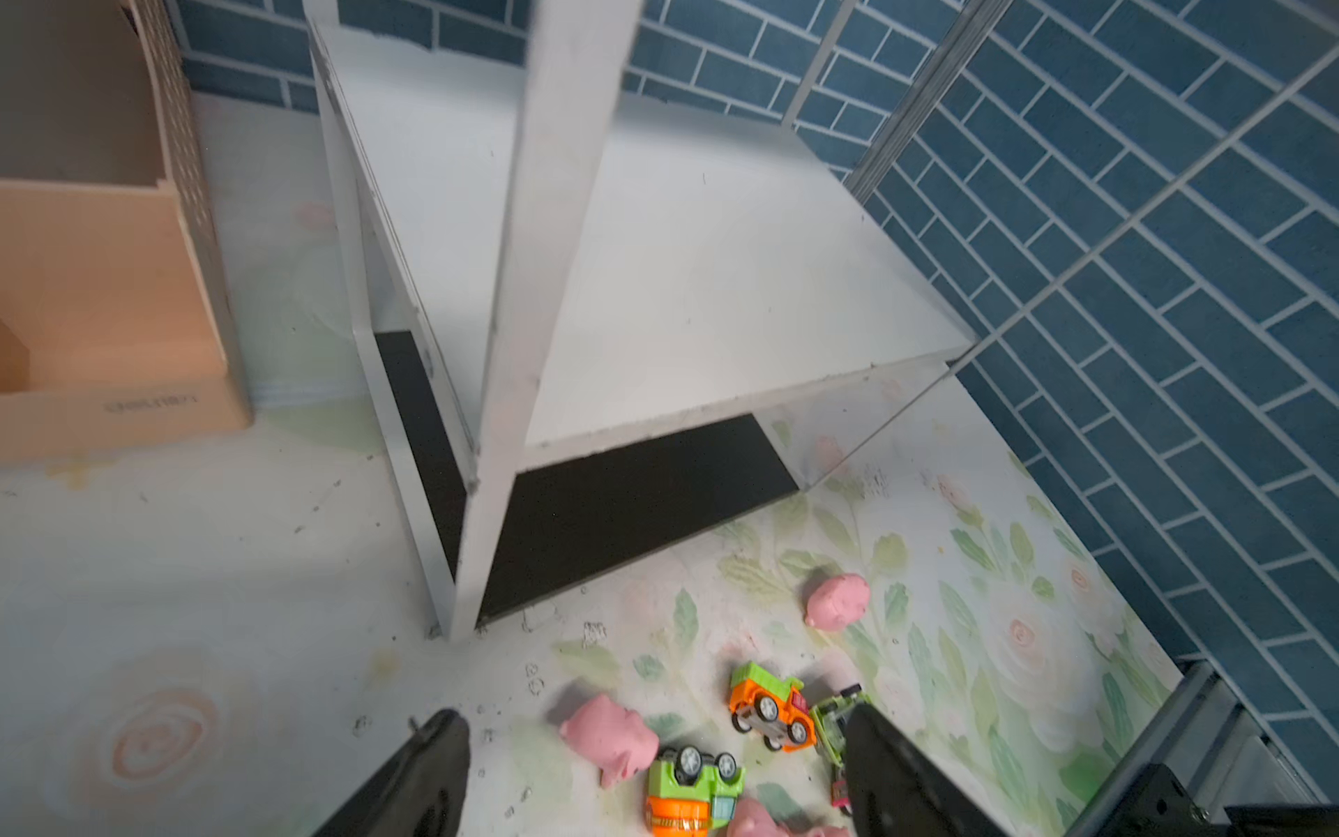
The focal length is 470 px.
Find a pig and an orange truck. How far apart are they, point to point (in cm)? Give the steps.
Pig: at (607, 734), depth ≈ 23.7 cm
Orange truck: at (769, 707), depth ≈ 26.8 cm
Offset across the image ≈ 9.0 cm
Depth offset = 26.8 − 23.7 = 3.1 cm
Distance = √(offset across the image² + depth offset²) = √(9.0² + 3.1²) = 9.5 cm
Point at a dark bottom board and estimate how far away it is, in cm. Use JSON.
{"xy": [560, 542], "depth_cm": 28.6}
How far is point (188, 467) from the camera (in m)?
0.240
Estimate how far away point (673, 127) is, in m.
0.255
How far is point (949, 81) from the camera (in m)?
0.665
